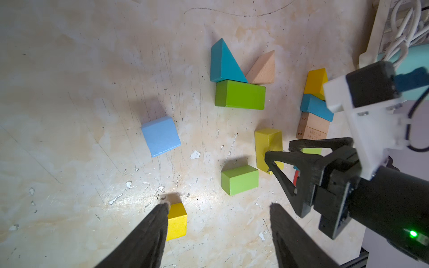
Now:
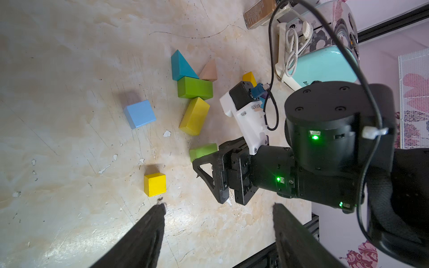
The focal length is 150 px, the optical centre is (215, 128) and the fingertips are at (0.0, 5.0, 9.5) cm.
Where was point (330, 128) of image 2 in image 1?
out of view
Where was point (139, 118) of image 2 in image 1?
[158, 143]
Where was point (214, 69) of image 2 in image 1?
[272, 66]
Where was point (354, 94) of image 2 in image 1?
out of view
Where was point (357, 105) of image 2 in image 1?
out of view
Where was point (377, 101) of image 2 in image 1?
out of view
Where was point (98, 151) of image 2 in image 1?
[108, 177]
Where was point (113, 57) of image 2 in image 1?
[131, 50]
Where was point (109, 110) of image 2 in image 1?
[124, 125]
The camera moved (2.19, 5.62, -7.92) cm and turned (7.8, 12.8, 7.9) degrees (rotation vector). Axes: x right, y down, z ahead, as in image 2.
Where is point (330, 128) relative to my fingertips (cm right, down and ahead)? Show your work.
In image 1: out of view, so can't triangulate
Estimated depth ≈ 11.4 cm
Right of the camera = (x − centre x) × depth ÷ focal length = (330 − 215) × 11.4 ÷ 150 = 8.7 cm
Down from the camera = (y − centre y) × depth ÷ focal length = (128 − 128) × 11.4 ÷ 150 = 0.0 cm
Offset = (right, down, depth) − fingertips = (8.7, 0.0, 11.4) − (0.0, 5.0, 9.5) = (8.7, -5.0, 1.9) cm
Between the fingers? no
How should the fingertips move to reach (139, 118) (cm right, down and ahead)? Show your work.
In image 1: (158, 143)
Lens distortion: small
Corrected for the turn = (158, 143) rotated by (-7.8, -12.8, -7.9) degrees = (118, 179)
Shift in y = 179 − 118 = 61 px
Pixels from centre = 179 − 128 = 51 px
Depth = (focal length × move down − pixels from centre × move ahead) ÷ shift = (150 × 5.62 − 51 × (-7.92)) ÷ 61 = (843 − (-403.92)) ÷ 61 = 1246.92 ÷ 61 = 20.4 cm
Right of the camera = (x − centre x) × depth ÷ focal length = (139 − 215) × 20.4 ÷ 150 = -10.3 cm
Down from the camera = (y − centre y) × depth ÷ focal length = (118 − 128) × 20.4 ÷ 150 = -1.4 cm
Offset = (right, down, depth) − fingertips = (-10.3, -1.4, 20.4) − (0.0, 5.0, 9.5) = (-10.3, -6.4, 10.9) cm
Between the fingers? no
